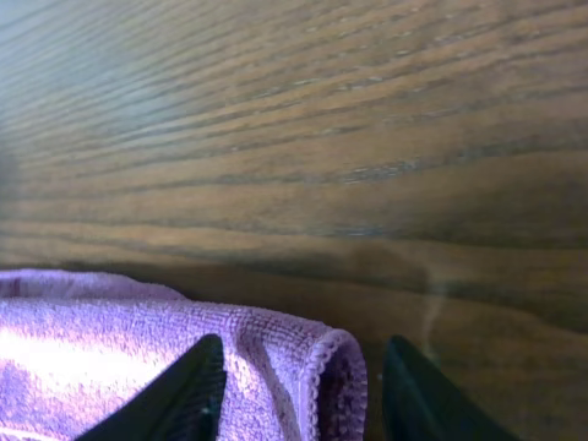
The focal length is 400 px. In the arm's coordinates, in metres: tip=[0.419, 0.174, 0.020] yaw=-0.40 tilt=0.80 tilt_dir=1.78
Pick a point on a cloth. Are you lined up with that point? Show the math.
Cloth: pixel (43, 343)
Where the gripper would land if lowered vertically: (299, 364)
Gap right in the image ≈ -0.110 m
Gap up in the image ≈ -0.002 m
Image right, in the arm's axes = (cos(yaw), sin(yaw)) = (cos(-0.40), sin(-0.40)) = (0.921, -0.389)
Image up, in the arm's axes = (-sin(yaw), cos(yaw)) = (0.389, 0.921)
Move = gap right * image right + gap up * image up = -0.110 * (0.921, -0.389) + (-0.002) * (0.389, 0.921) = (-0.102, 0.041) m
New position = tip + move = (0.419, 0.174) + (-0.102, 0.041) = (0.317, 0.215) m
Length of the move = sqrt((-0.102)^2 + 0.041^2) = 0.110 m
Lined up (within 0.02 m)? 0.110 >= 0.02, so no
